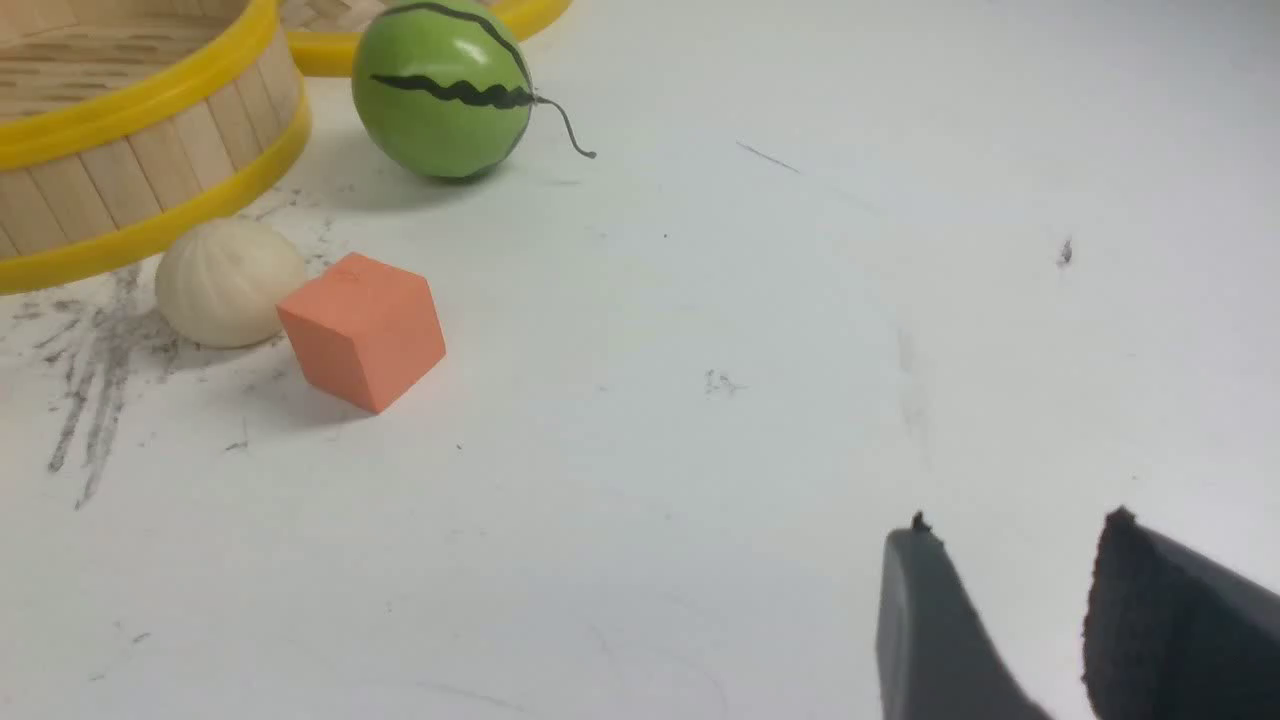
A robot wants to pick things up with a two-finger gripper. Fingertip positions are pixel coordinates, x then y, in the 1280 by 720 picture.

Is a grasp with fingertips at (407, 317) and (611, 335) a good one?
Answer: No

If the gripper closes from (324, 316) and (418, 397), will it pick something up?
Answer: Yes

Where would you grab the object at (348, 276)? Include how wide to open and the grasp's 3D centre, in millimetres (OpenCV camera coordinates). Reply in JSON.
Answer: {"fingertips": [[277, 337], [476, 364]], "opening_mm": 77, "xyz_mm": [-100, -9, 321]}

